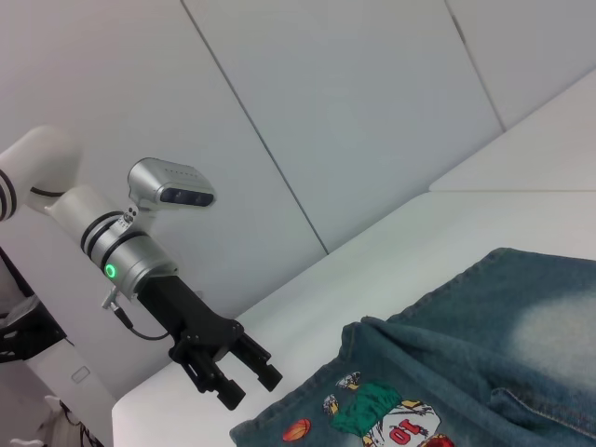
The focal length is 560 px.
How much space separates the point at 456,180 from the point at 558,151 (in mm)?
162

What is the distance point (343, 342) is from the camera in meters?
0.583

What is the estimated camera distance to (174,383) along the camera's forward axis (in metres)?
0.770

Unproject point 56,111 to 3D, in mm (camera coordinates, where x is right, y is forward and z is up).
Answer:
(-340, 783, 157)

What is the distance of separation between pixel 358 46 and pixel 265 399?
0.578 metres

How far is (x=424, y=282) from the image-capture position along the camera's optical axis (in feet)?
2.117

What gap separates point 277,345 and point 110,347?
0.295 metres

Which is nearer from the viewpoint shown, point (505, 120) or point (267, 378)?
point (267, 378)

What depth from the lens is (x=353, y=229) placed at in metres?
0.944

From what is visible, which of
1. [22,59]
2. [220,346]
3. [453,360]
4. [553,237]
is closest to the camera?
[453,360]

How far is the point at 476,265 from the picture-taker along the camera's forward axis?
605 mm

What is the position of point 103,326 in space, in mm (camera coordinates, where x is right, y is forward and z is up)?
(-294, 837, -149)

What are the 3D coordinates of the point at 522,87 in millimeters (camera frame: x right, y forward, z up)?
(390, 1011, 246)

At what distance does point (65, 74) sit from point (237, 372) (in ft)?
1.528

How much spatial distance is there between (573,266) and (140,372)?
2.065ft

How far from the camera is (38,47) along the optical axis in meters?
0.766

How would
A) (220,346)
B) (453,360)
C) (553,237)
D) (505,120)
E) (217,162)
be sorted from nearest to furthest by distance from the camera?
(453,360), (220,346), (553,237), (217,162), (505,120)

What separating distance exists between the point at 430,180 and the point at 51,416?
2120mm

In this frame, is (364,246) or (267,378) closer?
(267,378)

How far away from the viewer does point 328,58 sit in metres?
0.897

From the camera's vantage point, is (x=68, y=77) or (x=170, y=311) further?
(x=68, y=77)

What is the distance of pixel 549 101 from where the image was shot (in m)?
1.029

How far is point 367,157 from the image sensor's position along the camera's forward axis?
0.937 meters
